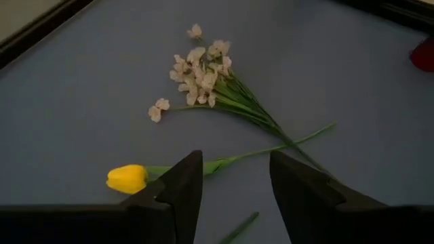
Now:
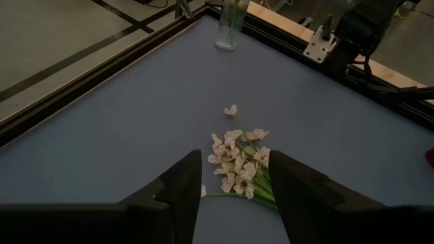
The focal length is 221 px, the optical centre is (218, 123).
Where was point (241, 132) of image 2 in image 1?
[204, 49]
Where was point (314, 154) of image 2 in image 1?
[285, 65]
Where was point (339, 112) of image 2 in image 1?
[315, 24]
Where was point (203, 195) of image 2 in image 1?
[166, 108]
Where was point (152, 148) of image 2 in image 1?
[118, 75]
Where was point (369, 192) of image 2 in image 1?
[341, 94]
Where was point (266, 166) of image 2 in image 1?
[227, 76]
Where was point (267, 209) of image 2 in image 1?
[233, 116]
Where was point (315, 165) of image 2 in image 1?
[285, 75]
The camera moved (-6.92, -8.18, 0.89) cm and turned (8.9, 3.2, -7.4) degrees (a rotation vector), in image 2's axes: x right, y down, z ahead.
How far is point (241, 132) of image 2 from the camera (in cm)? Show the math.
In image 1: (204, 49)
Lens distortion: small
Without the rotation = (204, 49) rotated by (-8.9, -3.2, 7.4) degrees = (200, 83)
Parallax in y = 83 - 132 = -49 px
Pixels from centre = 83 - 123 = -40 px
Depth = (focal length · move down - pixels from centre · move ahead) / parallax = (221 · (-8.18) - (-40) · 0.89) / (-49) = (-1807.78 - (-35.6)) / (-49) = -1772.18 / (-49) = 36.2 cm
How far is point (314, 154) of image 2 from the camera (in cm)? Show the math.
In image 1: (285, 65)
Lens distortion: small
Without the rotation = (285, 65) rotated by (-8.9, -3.2, 7.4) degrees = (275, 109)
Parallax in y = 109 - 154 = -45 px
Pixels from centre = 109 - 123 = -14 px
Depth = (focal length · move down - pixels from centre · move ahead) / parallax = (221 · (-8.18) - (-14) · 0.89) / (-45) = (-1807.78 - (-12.46)) / (-45) = -1795.32 / (-45) = 39.9 cm
